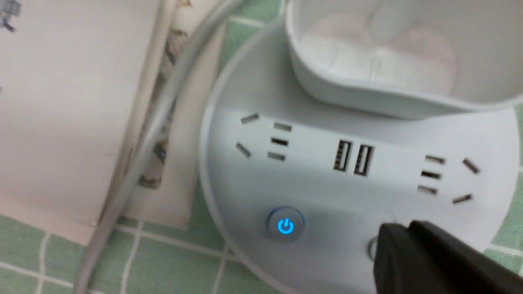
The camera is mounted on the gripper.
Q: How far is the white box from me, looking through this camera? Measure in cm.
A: Roughly 15.5 centimeters.
